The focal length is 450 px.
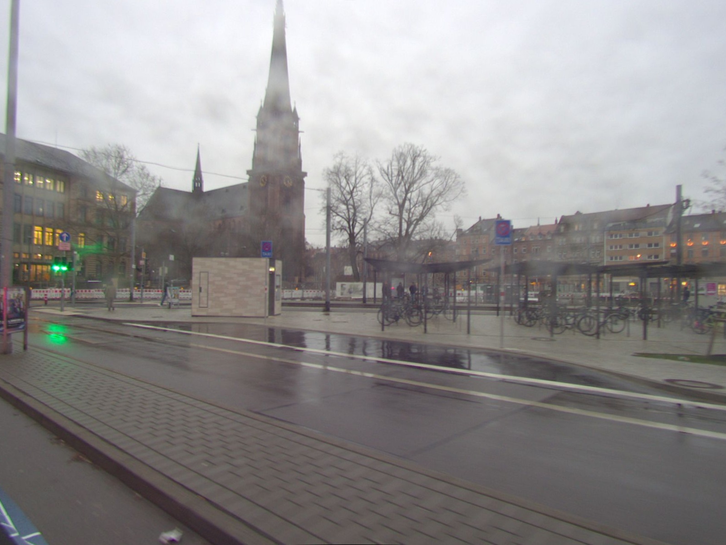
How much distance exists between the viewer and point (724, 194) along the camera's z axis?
36.5 ft

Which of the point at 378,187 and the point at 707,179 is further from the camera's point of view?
the point at 378,187

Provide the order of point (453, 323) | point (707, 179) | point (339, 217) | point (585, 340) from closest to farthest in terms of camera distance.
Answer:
point (707, 179)
point (585, 340)
point (453, 323)
point (339, 217)

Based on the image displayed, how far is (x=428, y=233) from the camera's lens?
5993cm

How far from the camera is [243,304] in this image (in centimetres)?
2131

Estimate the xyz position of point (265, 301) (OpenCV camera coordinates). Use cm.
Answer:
(-461, 132, 2125)

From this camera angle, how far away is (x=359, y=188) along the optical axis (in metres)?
67.8

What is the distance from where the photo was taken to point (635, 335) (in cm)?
1653

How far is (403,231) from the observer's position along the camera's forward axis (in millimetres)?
69677

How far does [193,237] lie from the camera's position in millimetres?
71661

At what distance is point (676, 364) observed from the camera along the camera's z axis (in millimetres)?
9641

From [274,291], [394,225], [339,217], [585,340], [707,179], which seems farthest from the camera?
[339,217]

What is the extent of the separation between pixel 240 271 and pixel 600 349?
50.0 ft

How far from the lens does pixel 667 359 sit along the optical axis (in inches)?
415

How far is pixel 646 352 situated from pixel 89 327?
739 inches

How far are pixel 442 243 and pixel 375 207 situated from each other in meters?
12.0

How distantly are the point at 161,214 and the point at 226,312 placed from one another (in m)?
47.9

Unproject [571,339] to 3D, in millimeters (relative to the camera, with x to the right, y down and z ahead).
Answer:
(6833, 2140, 14991)

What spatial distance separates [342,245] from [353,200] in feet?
30.3

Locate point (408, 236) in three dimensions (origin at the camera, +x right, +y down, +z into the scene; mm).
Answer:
(6521, -4931, 64901)

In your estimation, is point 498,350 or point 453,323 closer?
point 498,350

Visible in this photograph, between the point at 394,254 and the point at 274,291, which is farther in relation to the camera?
the point at 394,254

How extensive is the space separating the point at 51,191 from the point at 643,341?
84425mm
